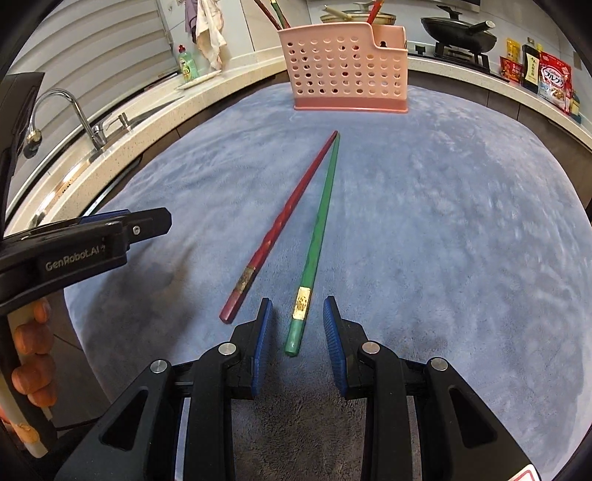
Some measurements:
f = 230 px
(1) Is the point at (273, 266) nearer to the point the photo was taken from than the pink perforated holder seen at (346, 72)?
Solution: yes
(2) Is the green chopstick seen at (319, 237) nearer to the point the photo was taken from than the point at (346, 87)?
Solution: yes
(3) Is the point at (326, 380) nearer to the point the photo was taken from than the blue cloth seen at (444, 222)?
Solution: yes
(4) Is the red chopstick seen at (281, 220) nearer to the point the photo was taken from than the point at (249, 111)?
Solution: yes
(5) Is the point at (125, 321) nearer to the point the photo was taken from than the point at (174, 196)?
Solution: yes
(6) How much distance separates the camera from the point at (451, 392), in metres?
Solution: Estimated at 0.052 metres.
(7) Find the distance between the point at (346, 87) and the pink perforated holder seen at (346, 72). Report lengths in metres.
Solution: It's about 0.024 metres.
